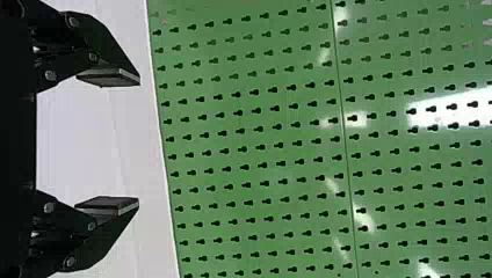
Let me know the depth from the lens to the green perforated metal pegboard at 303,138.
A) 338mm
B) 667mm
B) 667mm
